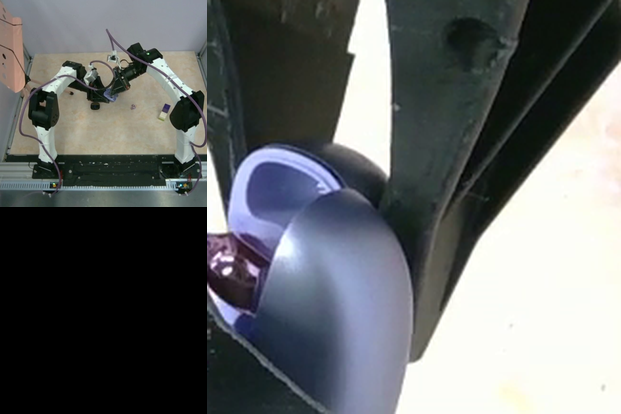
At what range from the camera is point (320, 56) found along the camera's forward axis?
176 millimetres

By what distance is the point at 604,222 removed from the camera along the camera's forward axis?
0.36m

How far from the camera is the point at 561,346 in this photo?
14.23 inches

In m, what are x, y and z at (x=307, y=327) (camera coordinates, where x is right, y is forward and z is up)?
(-0.016, 0.127, -0.018)

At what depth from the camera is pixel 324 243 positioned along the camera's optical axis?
0.13m

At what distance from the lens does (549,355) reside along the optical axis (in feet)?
1.19

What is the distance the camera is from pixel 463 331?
0.38 metres

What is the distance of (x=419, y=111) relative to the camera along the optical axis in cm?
12.9

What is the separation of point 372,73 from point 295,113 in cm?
25.1

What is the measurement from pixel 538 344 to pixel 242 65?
0.805 ft

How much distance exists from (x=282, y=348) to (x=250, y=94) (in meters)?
0.05

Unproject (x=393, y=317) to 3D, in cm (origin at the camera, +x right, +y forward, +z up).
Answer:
(-0.4, 13.4, -1.7)

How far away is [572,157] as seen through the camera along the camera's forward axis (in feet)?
1.22

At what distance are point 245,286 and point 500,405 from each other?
0.812 feet

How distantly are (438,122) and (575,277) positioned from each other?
0.24 metres

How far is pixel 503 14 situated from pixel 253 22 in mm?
53

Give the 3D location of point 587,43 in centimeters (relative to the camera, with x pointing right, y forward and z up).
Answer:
(3.1, 16.8, 3.1)

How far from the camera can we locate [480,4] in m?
0.11
